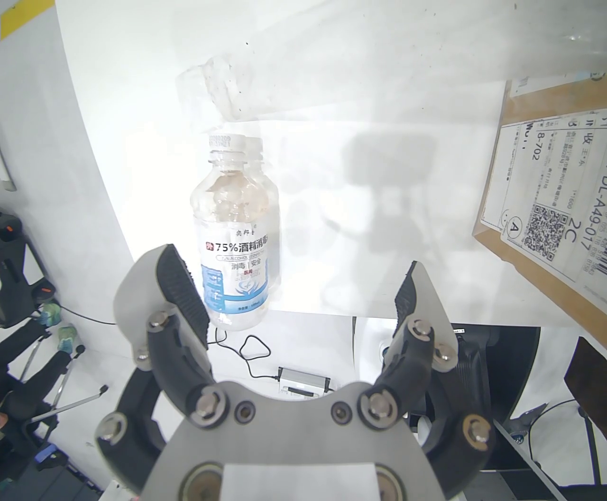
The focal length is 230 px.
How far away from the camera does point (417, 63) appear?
0.157 m

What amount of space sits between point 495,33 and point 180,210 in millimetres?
310

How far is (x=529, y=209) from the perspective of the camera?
127 millimetres

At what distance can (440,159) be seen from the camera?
0.593 feet

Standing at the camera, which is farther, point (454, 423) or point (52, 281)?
point (52, 281)

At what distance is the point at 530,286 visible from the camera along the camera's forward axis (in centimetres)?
20.6

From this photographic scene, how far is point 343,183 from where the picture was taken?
0.672ft

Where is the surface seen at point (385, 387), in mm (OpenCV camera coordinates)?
(26, 39, 63)

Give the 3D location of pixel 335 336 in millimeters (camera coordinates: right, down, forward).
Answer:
(190, 396, 1069)

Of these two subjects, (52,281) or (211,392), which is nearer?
(211,392)

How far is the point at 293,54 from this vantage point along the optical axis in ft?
0.556

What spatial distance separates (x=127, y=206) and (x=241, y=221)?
0.574 feet

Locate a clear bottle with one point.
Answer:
(234,236)

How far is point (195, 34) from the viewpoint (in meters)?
0.175

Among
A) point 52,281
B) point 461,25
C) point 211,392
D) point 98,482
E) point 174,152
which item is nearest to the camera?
point 211,392

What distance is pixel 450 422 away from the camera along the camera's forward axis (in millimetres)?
65

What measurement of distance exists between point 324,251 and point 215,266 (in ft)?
0.357

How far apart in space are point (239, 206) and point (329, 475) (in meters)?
0.170
